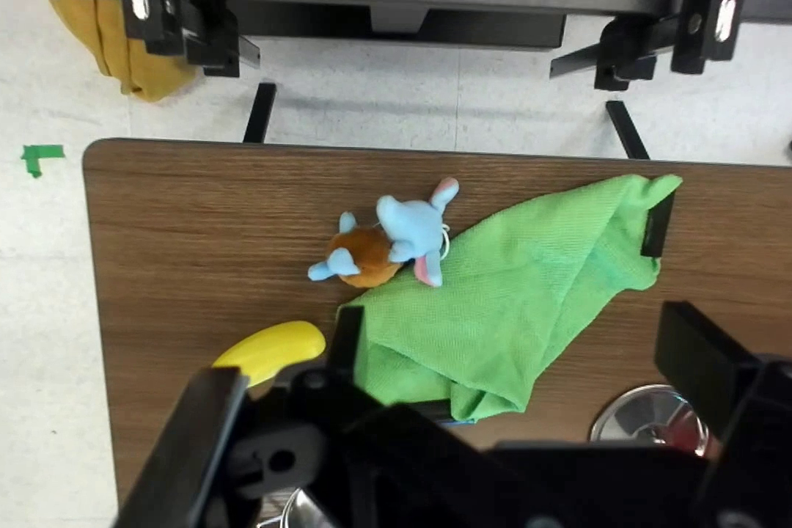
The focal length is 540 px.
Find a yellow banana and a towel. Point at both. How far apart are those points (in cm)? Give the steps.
Yellow banana: pixel (277, 351), depth ≈ 37.9 cm
Towel: pixel (498, 292), depth ≈ 37.2 cm
Offset across the image ≈ 16.0 cm
Depth offset = 37.9 − 37.2 = 0.7 cm
Total distance = √(offset across the image² + depth offset²) = √(16.0² + 0.7²) = 16.0 cm
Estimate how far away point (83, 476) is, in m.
1.201
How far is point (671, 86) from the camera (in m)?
1.037
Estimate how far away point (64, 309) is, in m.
1.090
